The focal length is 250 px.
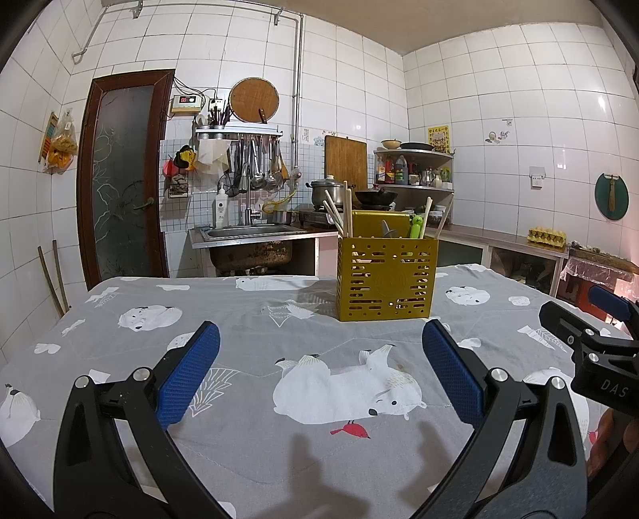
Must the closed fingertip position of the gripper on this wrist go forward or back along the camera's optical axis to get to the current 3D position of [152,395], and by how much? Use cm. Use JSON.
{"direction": "back", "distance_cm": 7.5}

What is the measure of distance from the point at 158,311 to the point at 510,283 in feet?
2.53

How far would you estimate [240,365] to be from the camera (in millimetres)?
249

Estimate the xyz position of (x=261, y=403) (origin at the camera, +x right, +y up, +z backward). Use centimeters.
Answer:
(-5.4, -14.0, -19.6)

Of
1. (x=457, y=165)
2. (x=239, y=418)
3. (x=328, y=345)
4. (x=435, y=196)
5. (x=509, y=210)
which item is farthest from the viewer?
(x=435, y=196)

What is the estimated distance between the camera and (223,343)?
28.8 centimetres

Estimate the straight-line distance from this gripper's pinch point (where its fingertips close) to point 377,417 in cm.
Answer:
13.0

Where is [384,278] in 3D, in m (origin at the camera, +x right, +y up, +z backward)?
(0.095, -0.035, -0.354)

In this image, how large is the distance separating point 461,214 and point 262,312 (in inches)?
83.49

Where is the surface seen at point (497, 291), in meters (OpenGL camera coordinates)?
(0.397, -0.083, -0.441)

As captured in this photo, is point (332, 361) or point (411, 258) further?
point (411, 258)

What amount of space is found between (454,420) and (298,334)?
22.6 cm

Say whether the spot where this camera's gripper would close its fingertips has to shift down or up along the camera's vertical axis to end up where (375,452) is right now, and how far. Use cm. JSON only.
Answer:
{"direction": "down", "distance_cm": 11.8}

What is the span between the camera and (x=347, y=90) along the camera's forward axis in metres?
1.81

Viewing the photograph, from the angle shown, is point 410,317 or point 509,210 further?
point 509,210

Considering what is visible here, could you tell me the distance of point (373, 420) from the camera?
175mm

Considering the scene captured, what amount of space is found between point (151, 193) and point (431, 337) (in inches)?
64.98

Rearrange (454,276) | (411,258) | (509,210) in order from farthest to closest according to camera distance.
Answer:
(509,210) > (454,276) > (411,258)

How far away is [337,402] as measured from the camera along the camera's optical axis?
0.20 metres

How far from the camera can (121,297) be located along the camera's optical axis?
36.9 cm

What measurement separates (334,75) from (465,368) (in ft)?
7.49

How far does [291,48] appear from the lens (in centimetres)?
146.8

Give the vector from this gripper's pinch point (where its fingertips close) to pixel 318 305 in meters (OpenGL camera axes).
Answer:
(-0.002, -0.052, -0.285)

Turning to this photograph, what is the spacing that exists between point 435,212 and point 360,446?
2.02 meters

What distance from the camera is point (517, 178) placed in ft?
4.64

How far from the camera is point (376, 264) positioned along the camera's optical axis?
34.9 centimetres
